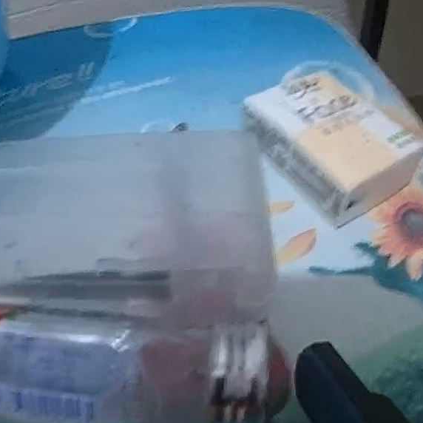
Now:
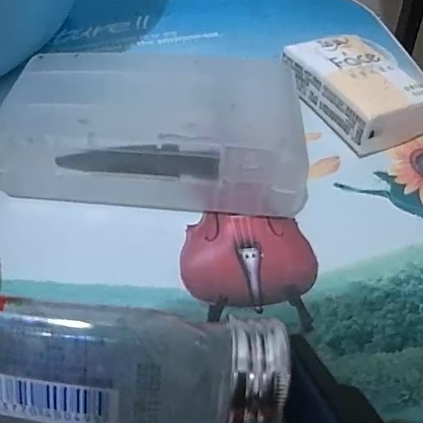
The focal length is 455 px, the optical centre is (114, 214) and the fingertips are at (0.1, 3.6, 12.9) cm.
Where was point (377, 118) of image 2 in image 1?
[357, 186]
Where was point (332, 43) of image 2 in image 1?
[299, 86]
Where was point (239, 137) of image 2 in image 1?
[192, 251]
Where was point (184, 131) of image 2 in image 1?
[126, 251]
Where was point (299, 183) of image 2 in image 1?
[267, 292]
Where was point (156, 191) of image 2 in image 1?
[103, 313]
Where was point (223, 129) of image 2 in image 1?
[173, 241]
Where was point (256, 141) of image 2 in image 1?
[214, 255]
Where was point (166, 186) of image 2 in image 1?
[112, 309]
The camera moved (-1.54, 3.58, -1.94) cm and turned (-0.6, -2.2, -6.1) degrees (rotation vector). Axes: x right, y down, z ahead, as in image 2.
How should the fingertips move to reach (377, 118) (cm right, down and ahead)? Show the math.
Match in image 1: (357, 186)
Lens distortion: too large to triangulate
Depth ≈ 15.3 cm
Right of the camera ≈ 10.3 cm
Down from the camera ≈ -3.7 cm
Offset = (right, down, depth) - fingertips = (10.3, -3.7, 15.3) - (0.1, 3.6, 12.9) = (10.2, -7.3, 2.4) cm
Would the fingertips close on that exact spot? no
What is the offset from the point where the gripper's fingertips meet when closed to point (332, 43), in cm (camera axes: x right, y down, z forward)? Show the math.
Match in image 1: (299, 86)
Lens distortion: too large to triangulate
Depth ≈ 19.0 cm
Right of the camera ≈ 10.5 cm
Down from the camera ≈ -8.3 cm
Offset = (right, down, depth) - fingertips = (10.5, -8.3, 19.0) - (0.1, 3.6, 12.9) = (10.4, -11.9, 6.1) cm
Would the fingertips close on that exact spot? no
